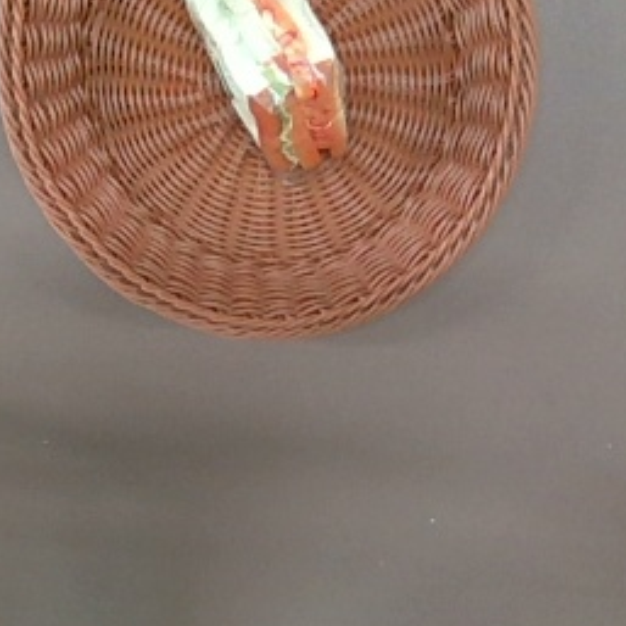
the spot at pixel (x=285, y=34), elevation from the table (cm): 11.7
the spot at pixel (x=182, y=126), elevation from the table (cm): 1.5
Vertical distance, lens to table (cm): 60.3
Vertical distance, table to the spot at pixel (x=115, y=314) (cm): 0.0
